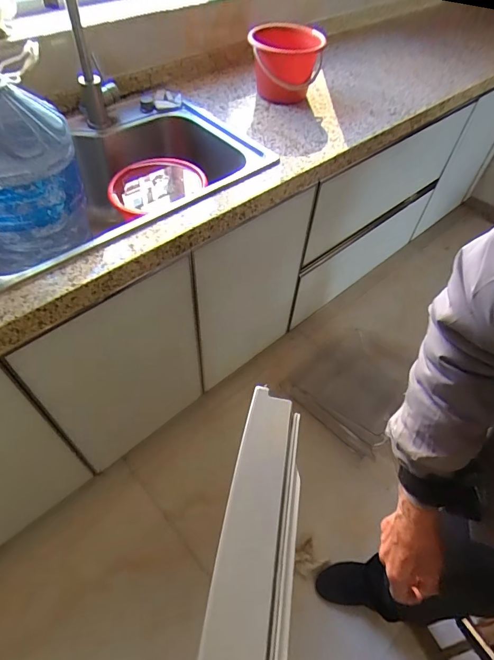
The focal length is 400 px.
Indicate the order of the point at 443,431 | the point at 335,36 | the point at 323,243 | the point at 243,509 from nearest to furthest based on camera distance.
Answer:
the point at 443,431 → the point at 243,509 → the point at 323,243 → the point at 335,36

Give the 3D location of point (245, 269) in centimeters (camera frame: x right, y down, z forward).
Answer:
(-0.5, -16.5, 110.2)

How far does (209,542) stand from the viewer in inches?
44.27

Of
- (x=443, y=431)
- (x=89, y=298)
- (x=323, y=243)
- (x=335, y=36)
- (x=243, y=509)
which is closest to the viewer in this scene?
(x=443, y=431)

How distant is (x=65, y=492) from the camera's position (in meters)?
1.062

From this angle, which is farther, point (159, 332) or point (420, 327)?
point (420, 327)

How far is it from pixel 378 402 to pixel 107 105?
1194 mm

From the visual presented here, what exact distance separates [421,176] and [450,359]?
1.289m

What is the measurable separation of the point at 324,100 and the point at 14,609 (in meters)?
1.572

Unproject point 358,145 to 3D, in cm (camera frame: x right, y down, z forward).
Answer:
(27.5, -45.2, 98.7)

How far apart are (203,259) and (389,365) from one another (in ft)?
2.770

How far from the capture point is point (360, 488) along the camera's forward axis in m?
1.205

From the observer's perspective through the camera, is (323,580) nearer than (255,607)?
No

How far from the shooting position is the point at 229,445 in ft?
4.377

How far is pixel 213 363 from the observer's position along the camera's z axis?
1.269m

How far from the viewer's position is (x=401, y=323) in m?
1.570

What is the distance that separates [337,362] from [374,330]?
0.723ft

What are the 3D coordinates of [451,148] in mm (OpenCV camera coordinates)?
(764, -677, 1499)

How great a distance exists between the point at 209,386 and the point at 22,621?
0.757 metres

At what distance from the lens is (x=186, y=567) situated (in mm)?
1065

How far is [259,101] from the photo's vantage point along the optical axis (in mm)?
1069

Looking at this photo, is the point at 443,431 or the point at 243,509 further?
the point at 243,509

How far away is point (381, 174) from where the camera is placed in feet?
4.097
